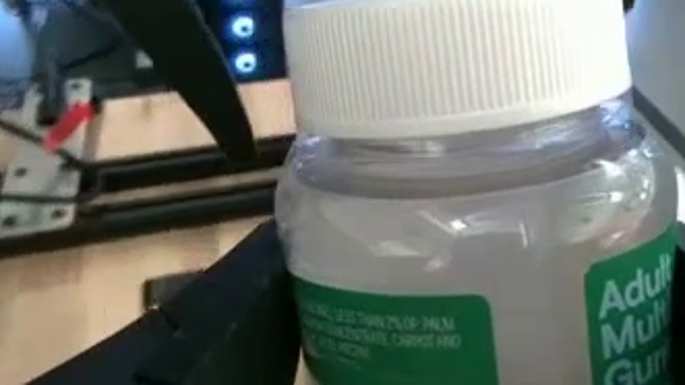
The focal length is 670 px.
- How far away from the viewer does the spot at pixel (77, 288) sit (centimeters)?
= 48.2
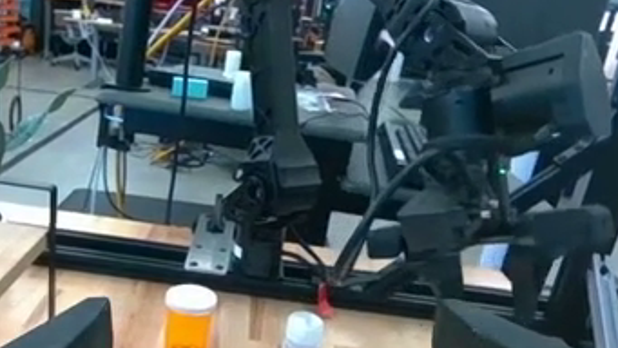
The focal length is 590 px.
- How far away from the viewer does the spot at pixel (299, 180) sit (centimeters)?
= 63.9
